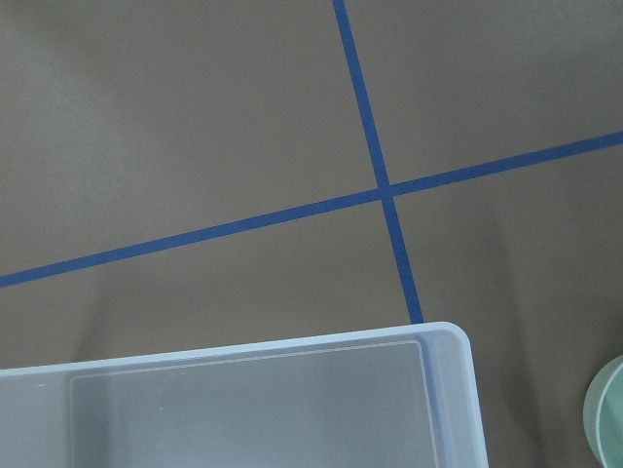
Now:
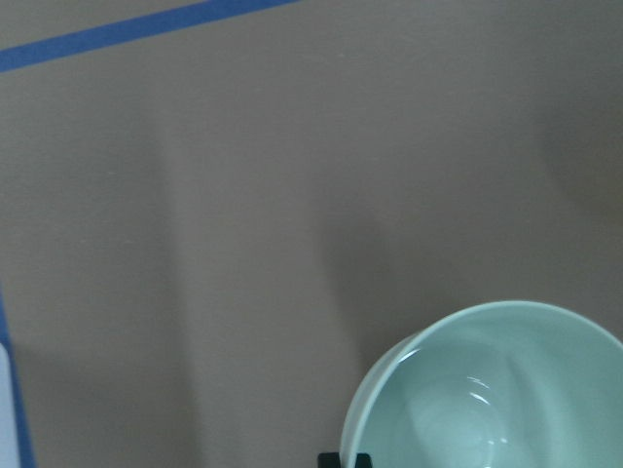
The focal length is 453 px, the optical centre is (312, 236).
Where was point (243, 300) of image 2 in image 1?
[556, 322]
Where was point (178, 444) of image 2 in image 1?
[521, 399]
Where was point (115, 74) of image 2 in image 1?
[478, 194]
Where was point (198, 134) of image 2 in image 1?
[526, 228]
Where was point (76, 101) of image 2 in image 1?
[457, 209]
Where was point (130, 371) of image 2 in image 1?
[493, 357]
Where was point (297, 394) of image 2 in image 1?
[589, 377]
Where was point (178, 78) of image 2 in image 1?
[514, 196]
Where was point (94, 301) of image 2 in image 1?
[472, 317]
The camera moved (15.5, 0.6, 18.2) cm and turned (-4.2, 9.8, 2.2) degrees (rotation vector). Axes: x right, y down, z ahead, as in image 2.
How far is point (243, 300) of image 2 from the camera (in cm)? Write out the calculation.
Same point in image 1: (556, 322)
Lens distortion: small
With the camera's turn undone = (556, 322) rotated by (4.2, -9.8, -2.2) degrees = (464, 276)
Shift in x = 464 − 243 = 221 px
Pixels from centre = 464 − 312 = 152 px
Depth = (focal length × move right − pixels from centre × move ahead) ÷ shift = (453 × 15.5 − 152 × 18.2) ÷ 221 = (7021.5 − 2766.4) ÷ 221 = 4255.1 ÷ 221 = 19.3 cm
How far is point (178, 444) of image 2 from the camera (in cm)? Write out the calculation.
Same point in image 1: (521, 399)
Lens distortion: small
With the camera's turn undone = (521, 399) rotated by (4.2, -9.8, -2.2) degrees = (435, 348)
Shift in x = 435 − 178 = 257 px
Pixels from centre = 435 − 312 = 123 px
Depth = (focal length × move right − pixels from centre × move ahead) ÷ shift = (453 × 15.5 − 123 × 18.2) ÷ 257 = (7021.5 − 2238.6) ÷ 257 = 4782.9 ÷ 257 = 18.6 cm
